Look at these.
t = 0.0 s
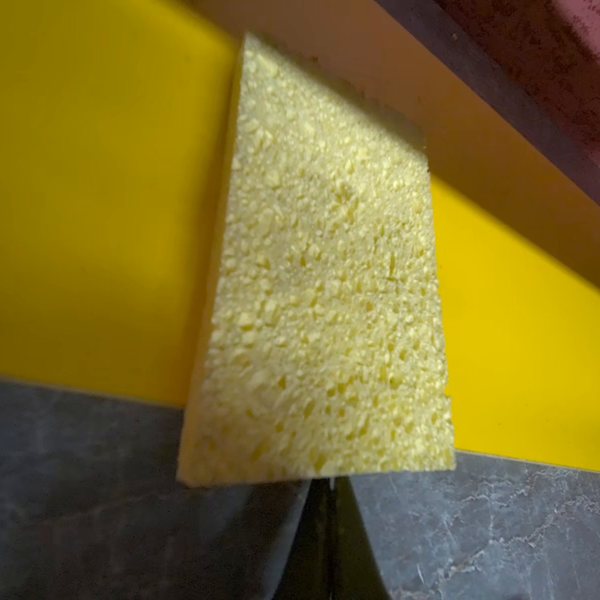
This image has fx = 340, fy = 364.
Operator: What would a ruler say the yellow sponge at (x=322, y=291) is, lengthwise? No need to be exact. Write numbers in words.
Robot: eleven centimetres
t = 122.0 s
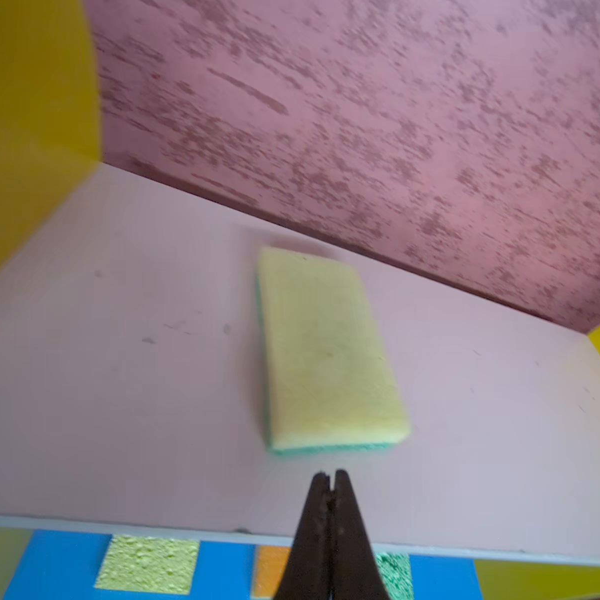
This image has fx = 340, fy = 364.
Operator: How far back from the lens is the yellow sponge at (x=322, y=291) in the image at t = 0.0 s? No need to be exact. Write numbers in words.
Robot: nine centimetres
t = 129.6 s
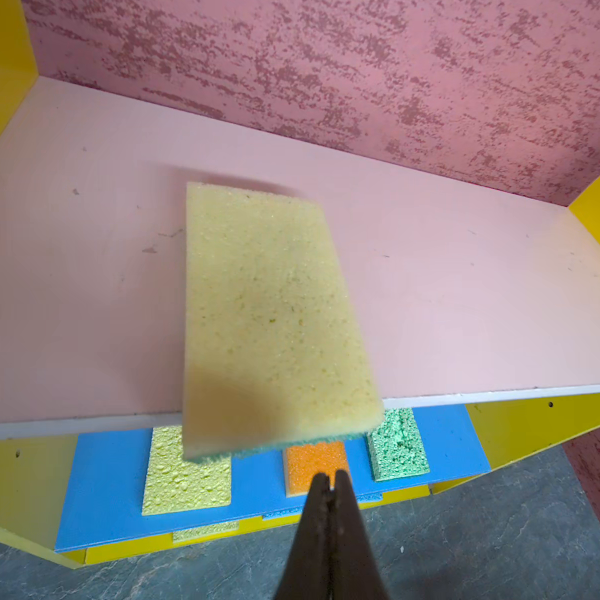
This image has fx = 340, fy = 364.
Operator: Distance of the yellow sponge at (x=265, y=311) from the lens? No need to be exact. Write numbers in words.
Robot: thirteen centimetres
